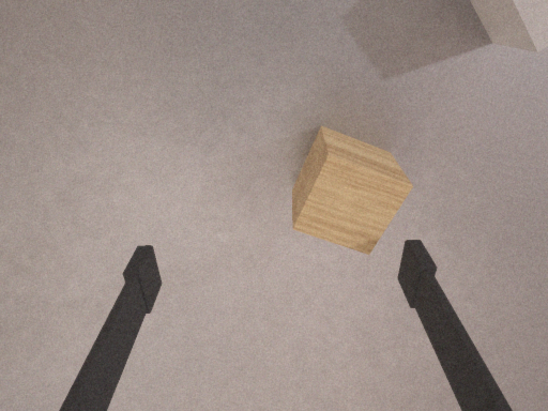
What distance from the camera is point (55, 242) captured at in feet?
0.696

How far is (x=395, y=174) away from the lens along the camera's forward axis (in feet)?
0.485

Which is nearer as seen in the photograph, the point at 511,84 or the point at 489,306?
the point at 511,84

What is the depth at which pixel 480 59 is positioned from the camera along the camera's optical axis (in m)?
0.154

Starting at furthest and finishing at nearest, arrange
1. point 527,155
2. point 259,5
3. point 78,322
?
point 78,322 > point 527,155 > point 259,5

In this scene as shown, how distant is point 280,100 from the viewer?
16.6 cm

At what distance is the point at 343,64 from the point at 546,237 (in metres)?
0.150

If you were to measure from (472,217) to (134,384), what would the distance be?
0.885 ft

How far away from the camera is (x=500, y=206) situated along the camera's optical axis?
0.620ft

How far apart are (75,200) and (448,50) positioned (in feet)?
0.660

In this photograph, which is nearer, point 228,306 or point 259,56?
point 259,56

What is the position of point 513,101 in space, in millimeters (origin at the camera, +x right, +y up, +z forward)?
(109, 48, 162)

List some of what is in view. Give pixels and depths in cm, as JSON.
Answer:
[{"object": "block", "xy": [347, 192], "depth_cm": 14.6}]

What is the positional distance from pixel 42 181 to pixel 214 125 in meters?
0.101

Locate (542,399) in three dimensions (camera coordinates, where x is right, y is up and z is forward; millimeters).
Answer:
(203, -147, 269)

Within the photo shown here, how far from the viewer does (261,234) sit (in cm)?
20.4

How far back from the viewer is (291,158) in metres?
0.180

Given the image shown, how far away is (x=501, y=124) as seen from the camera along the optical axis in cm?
16.8
